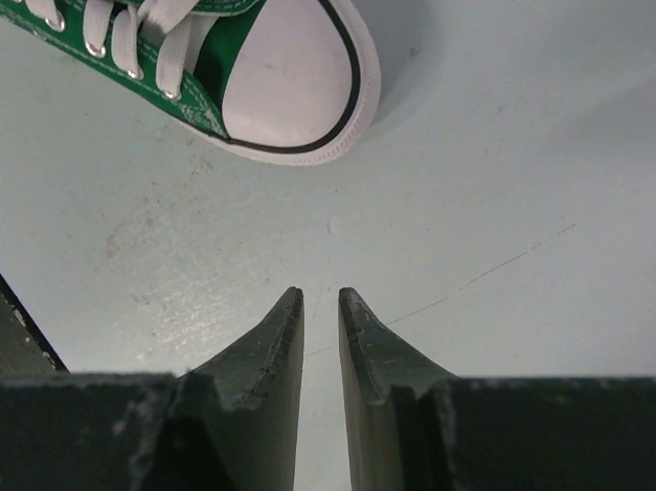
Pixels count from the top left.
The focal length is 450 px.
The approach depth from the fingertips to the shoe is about 9.0 cm.
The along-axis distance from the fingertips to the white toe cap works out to 8.3 cm.
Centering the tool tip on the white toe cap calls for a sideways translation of 1.3 cm left.
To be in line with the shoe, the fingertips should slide 2.8 cm left.
